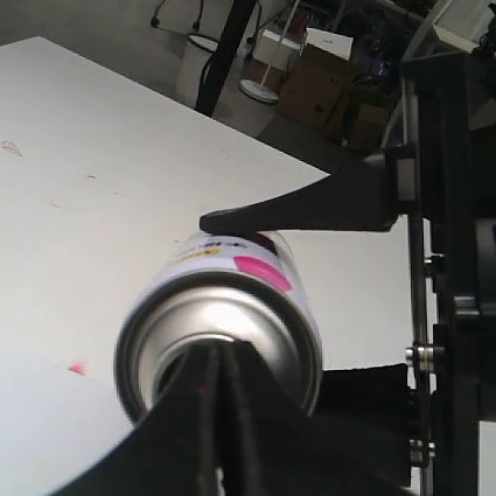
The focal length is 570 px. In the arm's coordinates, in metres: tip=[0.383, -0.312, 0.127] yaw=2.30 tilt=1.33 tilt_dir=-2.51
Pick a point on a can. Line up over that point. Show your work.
Can: at (272, 297)
Going straight down, the gripper lands: below the image
Offset right in the image ~ 0.010 m
Offset up in the image ~ 0.031 m
Image right, in the arm's axes = (cos(yaw), sin(yaw)) = (cos(2.30), sin(2.30)) = (-0.666, 0.746)
Image up, in the arm's axes = (-sin(yaw), cos(yaw)) = (-0.746, -0.666)
Move = offset right * image right + offset up * image up = 0.010 * (-0.666, 0.746) + 0.031 * (-0.746, -0.666) = (-0.030, -0.013) m
Goal = tip + move = (0.383, -0.312) + (-0.030, -0.013) = (0.353, -0.325) m
Length of the move = sqrt((-0.030)**2 + (-0.013)**2) = 0.033 m
Already lined up (within 0.02 m)? 0.033 >= 0.02, so no
